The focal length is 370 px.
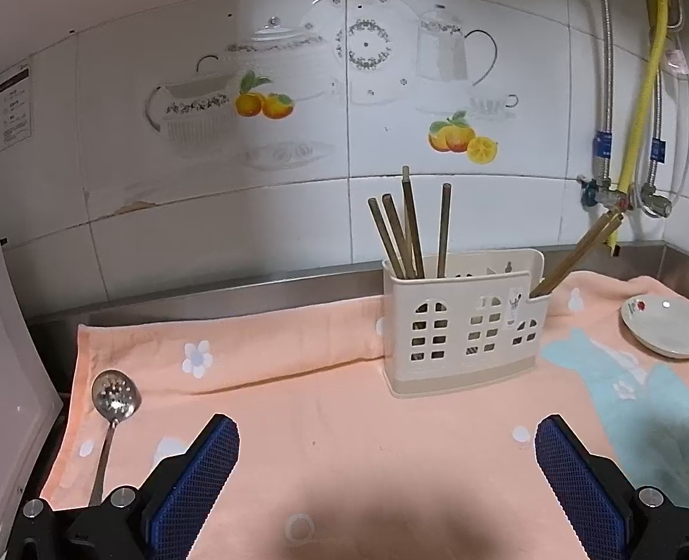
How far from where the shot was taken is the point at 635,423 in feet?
0.971

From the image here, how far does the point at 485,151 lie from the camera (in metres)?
0.440

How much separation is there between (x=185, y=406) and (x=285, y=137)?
33.0cm

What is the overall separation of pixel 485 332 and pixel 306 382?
0.705 ft

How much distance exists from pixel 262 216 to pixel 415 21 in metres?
0.302

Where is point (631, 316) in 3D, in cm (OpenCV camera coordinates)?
(47.0, 5.0, 47.5)

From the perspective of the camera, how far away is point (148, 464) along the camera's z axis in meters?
0.311

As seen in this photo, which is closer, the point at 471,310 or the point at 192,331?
the point at 471,310

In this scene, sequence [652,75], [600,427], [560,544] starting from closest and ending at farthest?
1. [560,544]
2. [600,427]
3. [652,75]

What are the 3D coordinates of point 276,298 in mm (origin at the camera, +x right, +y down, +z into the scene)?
(-81, 21, 433)

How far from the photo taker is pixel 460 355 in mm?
380

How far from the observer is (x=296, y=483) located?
0.293 meters

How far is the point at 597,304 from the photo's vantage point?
51.2 cm

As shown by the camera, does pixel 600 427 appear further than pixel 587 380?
No

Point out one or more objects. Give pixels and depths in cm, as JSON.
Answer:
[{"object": "small white dish", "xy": [669, 325], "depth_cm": 44.0}, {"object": "cream utensil holder", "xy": [465, 325], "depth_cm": 36.5}, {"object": "slotted metal spoon", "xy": [110, 415], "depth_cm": 36.7}, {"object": "peach towel", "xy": [324, 466], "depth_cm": 31.1}]

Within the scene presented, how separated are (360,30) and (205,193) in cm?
25.8

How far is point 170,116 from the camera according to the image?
14.08 inches

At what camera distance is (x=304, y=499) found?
0.906 feet
